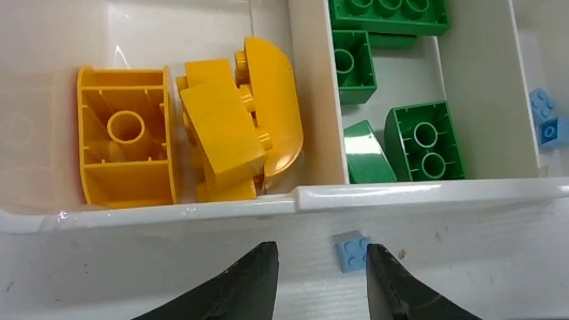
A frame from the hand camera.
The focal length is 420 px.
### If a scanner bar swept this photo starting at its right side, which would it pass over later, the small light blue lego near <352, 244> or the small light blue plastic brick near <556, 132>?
the small light blue lego

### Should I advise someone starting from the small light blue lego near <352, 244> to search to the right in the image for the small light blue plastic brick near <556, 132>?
yes

